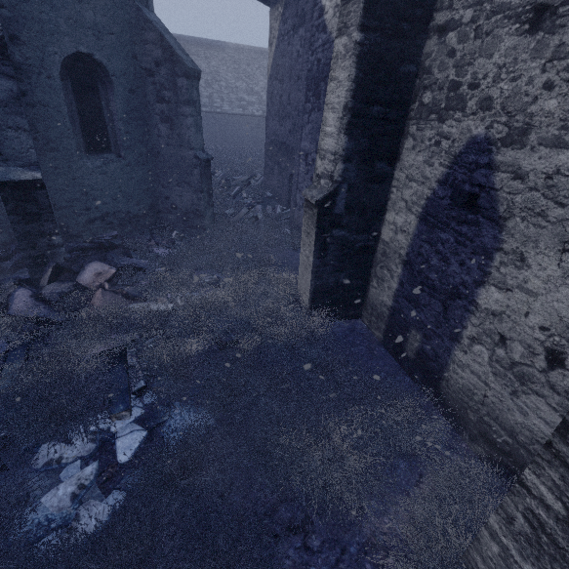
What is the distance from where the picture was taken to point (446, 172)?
3796 millimetres

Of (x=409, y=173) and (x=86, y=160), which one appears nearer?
(x=409, y=173)

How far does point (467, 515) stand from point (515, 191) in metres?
3.02

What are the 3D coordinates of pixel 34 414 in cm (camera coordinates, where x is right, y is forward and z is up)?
(-273, 346, -142)

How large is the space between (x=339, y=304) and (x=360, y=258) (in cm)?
95

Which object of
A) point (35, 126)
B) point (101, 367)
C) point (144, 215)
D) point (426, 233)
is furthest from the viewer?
point (144, 215)

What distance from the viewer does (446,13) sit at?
11.9 feet

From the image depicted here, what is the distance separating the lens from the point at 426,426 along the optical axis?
147 inches

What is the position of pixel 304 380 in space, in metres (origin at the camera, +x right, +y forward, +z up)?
(0.26, 4.13, -1.27)

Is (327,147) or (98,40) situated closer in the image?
(327,147)

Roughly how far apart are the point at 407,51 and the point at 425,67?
30 centimetres

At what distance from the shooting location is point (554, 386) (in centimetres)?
280

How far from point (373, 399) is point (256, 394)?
4.75ft

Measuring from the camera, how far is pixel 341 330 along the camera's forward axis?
5.70 m

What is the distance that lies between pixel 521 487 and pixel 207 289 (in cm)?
566

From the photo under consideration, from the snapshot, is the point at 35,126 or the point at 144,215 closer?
the point at 35,126

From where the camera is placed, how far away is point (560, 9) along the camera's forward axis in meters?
2.55

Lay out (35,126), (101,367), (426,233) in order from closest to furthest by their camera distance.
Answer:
1. (101,367)
2. (426,233)
3. (35,126)

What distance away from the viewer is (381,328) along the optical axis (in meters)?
5.40

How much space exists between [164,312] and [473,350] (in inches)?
174

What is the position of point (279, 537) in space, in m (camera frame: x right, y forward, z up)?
(-0.04, 2.86, -2.32)

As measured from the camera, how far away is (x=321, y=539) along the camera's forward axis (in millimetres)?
2860

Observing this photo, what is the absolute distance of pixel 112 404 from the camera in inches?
148
